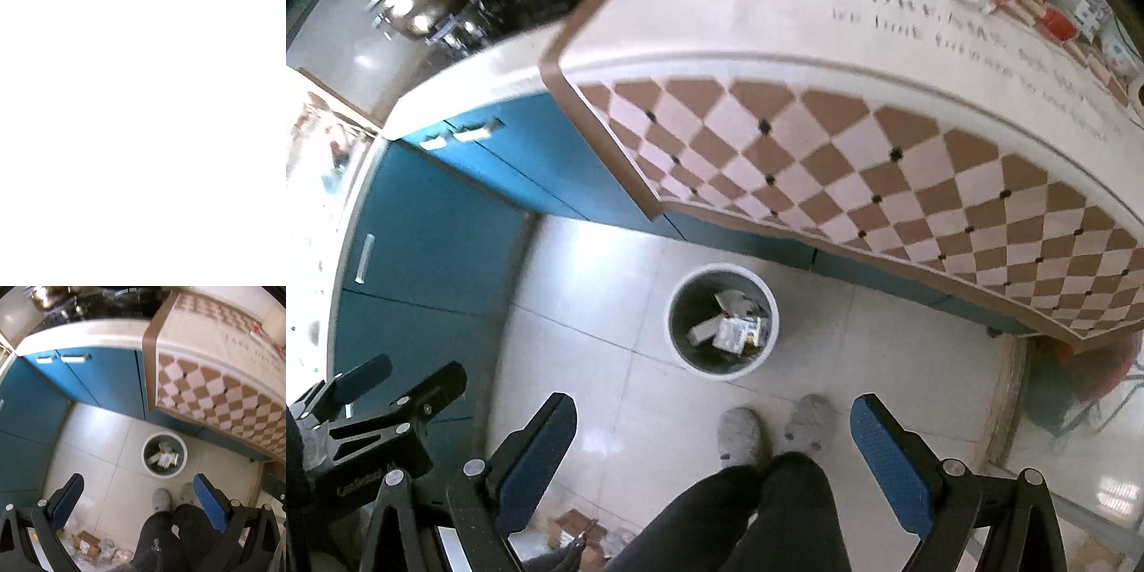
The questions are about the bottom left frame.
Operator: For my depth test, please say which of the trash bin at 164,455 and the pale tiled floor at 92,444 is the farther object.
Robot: the pale tiled floor
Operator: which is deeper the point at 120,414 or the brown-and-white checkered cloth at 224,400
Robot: the point at 120,414
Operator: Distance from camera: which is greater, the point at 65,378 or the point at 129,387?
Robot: the point at 65,378
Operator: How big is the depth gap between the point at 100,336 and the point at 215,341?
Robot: about 4.5 cm
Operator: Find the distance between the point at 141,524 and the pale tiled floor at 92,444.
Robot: about 76.7 cm
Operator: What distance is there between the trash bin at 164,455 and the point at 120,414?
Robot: about 51.6 cm
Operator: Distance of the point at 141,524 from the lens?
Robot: about 85.4 cm
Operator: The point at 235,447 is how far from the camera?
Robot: about 76.2 cm
